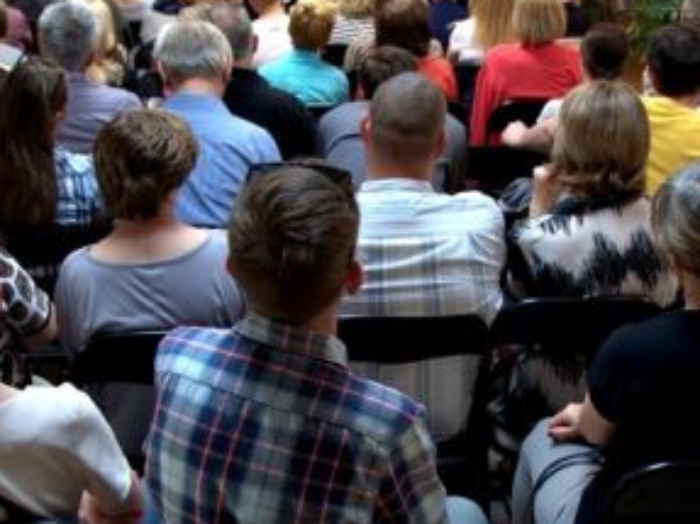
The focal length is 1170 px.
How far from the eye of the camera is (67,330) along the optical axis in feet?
8.99

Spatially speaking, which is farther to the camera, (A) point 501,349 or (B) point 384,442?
(A) point 501,349

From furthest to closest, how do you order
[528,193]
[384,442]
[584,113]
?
[528,193], [584,113], [384,442]

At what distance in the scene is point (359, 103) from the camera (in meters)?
4.31

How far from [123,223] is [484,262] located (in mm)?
843

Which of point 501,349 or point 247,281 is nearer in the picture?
point 247,281

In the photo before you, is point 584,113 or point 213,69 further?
point 213,69

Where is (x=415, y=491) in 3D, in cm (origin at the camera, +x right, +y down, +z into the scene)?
(10, 35, 178)

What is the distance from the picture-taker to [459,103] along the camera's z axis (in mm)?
5519

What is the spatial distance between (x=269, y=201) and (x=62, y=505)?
67 cm

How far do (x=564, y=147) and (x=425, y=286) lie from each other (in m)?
0.49

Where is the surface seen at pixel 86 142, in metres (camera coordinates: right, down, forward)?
(-0.88, -0.40, 4.00)

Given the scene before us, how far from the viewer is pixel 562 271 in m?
2.78

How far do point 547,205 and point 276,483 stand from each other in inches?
62.1

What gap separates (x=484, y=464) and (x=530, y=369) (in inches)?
10.4

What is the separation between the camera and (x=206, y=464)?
1752mm

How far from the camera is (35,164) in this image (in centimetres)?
322

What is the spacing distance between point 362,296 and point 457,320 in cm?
25

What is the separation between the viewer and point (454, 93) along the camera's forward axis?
517 centimetres

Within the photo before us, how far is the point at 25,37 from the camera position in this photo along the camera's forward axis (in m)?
6.02

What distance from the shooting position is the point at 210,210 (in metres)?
3.62

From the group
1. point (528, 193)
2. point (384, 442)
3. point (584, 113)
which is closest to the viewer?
point (384, 442)

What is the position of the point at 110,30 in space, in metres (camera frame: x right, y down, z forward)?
(-1.03, -1.00, 5.19)
